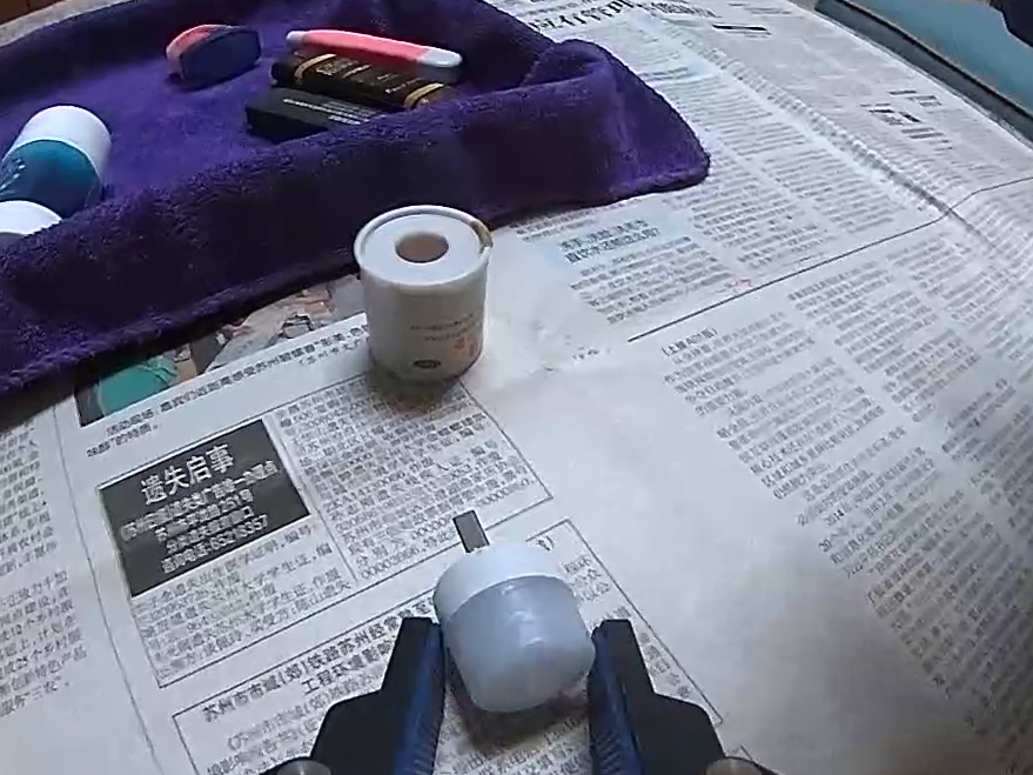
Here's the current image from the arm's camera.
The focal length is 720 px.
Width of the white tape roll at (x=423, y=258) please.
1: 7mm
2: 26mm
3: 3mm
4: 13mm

2

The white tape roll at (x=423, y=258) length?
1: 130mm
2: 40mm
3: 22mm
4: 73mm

2

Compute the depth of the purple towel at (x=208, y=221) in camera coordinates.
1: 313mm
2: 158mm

2

